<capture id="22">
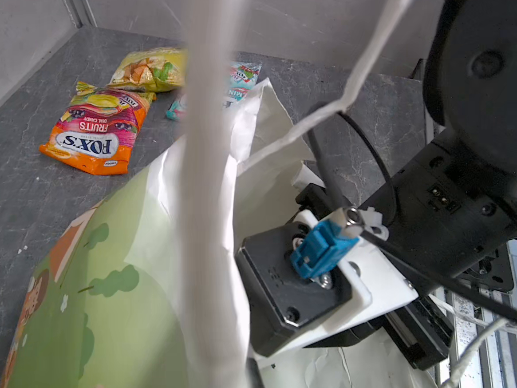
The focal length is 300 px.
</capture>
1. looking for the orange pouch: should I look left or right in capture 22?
Left
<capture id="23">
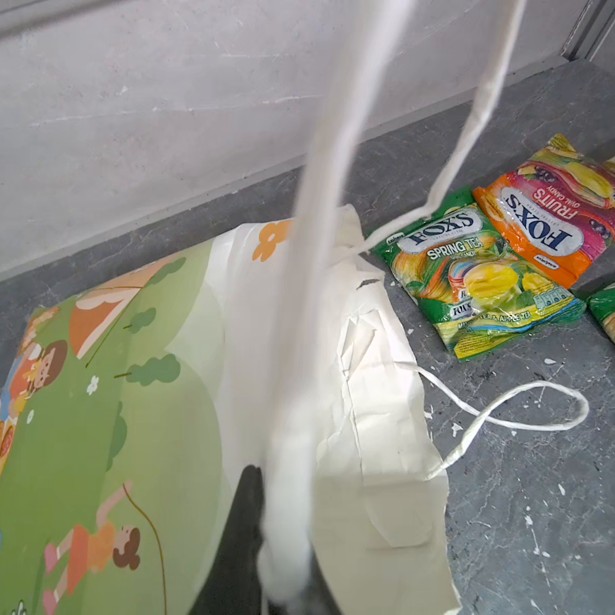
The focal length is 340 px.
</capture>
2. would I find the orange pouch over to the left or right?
Right
